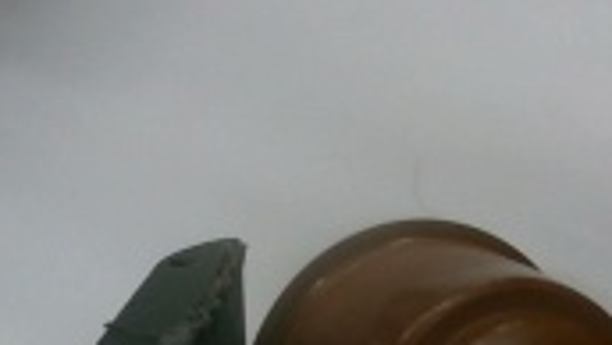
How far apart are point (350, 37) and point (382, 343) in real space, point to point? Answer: 4.5 in or so.
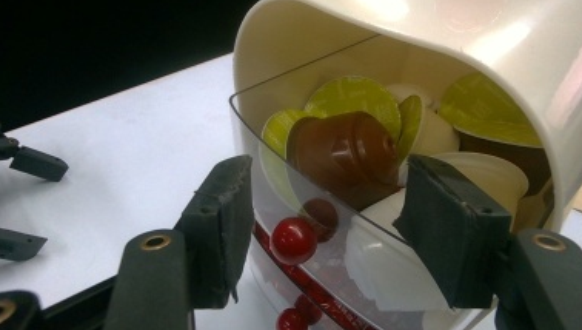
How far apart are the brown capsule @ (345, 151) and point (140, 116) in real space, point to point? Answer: 13.7 in or so.
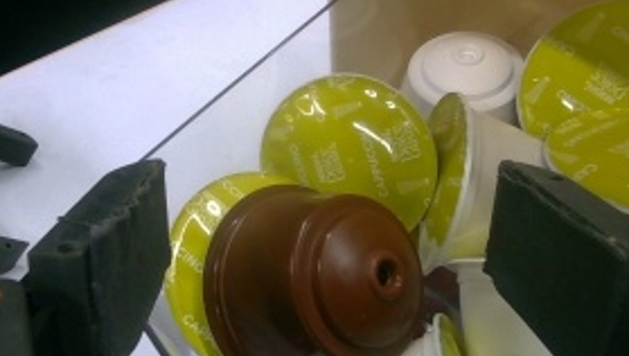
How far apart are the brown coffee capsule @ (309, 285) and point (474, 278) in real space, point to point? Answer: 1.8 in or so.
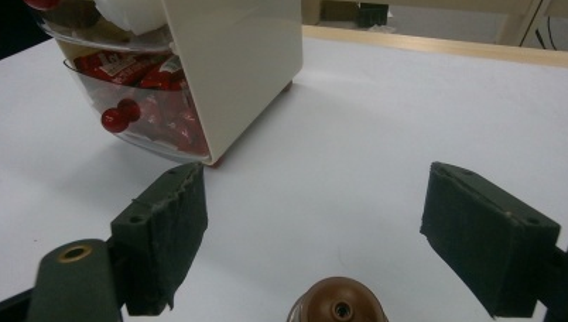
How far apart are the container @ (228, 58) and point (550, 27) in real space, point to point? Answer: 86.3 in or so.
